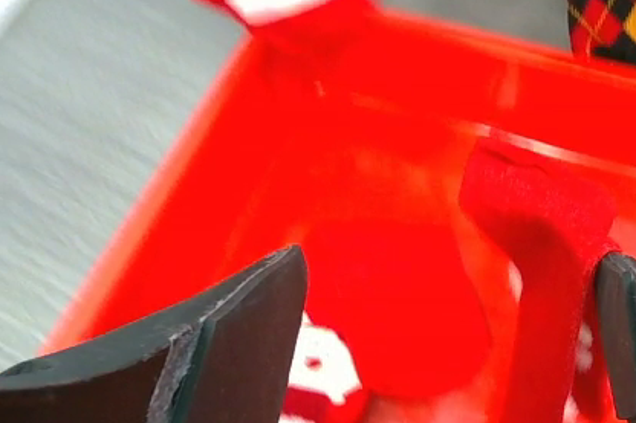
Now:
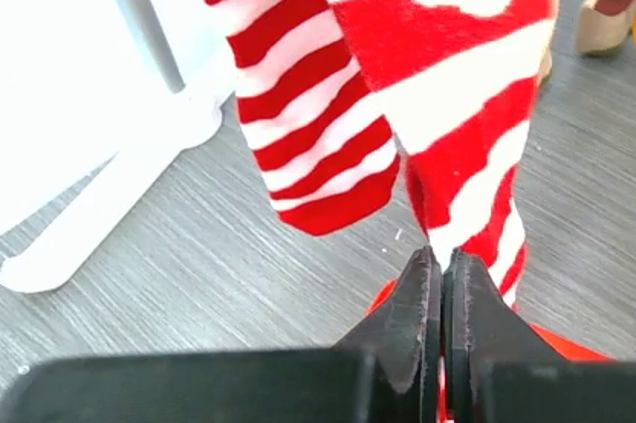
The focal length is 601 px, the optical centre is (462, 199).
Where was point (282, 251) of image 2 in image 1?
[185, 27]
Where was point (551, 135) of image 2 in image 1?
out of view
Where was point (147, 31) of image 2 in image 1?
out of view
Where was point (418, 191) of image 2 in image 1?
moved
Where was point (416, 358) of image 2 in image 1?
on the gripper
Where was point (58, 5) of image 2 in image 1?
out of view
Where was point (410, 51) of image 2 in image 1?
out of view
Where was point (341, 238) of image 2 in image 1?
hidden
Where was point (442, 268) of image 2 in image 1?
moved
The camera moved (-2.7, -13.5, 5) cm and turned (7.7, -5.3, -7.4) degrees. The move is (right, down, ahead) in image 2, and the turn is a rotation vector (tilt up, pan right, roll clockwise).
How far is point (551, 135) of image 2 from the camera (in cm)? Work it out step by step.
Same point in image 1: out of view, so can't triangulate
Depth ≈ 52.5 cm
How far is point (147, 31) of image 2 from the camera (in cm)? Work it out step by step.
Same point in image 1: out of view, so can't triangulate
Depth ≈ 43.9 cm
